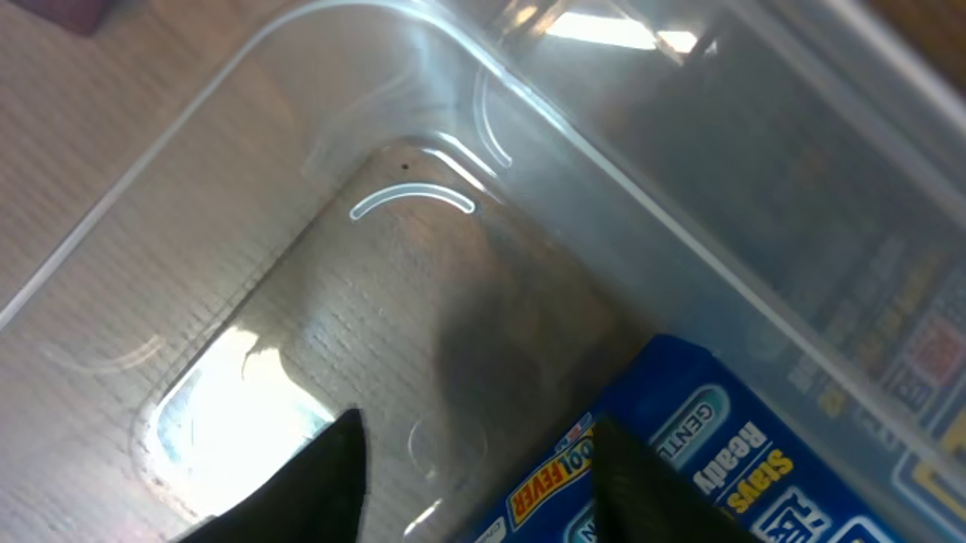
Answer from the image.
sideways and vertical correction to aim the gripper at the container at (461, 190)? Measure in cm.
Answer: 0.5 cm left and 3.7 cm up.
